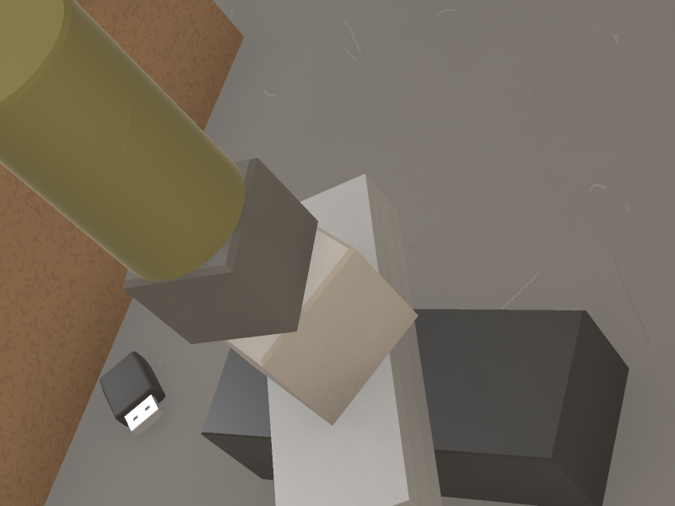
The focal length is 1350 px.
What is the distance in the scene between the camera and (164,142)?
329mm

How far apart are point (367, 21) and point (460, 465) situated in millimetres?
247

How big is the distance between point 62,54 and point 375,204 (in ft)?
0.557

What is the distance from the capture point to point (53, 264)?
541 mm

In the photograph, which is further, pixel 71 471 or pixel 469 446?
pixel 71 471

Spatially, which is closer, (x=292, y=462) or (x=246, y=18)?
(x=292, y=462)

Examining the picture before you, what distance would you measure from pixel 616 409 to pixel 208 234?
0.519ft

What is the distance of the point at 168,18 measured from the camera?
592 millimetres

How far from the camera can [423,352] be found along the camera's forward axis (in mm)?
434

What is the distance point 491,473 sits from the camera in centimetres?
41.6

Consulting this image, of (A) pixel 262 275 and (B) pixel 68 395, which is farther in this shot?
(B) pixel 68 395

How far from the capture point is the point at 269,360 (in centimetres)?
37.6

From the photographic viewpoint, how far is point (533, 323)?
0.418 m

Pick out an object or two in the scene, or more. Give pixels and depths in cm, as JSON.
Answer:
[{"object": "plug", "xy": [133, 392], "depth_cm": 53.5}]

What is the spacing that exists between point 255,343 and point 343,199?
88 mm

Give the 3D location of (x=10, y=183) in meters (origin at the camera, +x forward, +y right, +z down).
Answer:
(0.522, -0.126, -0.027)

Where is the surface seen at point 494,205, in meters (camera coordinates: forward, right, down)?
(0.506, 0.059, -0.018)

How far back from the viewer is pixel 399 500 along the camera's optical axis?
380 mm
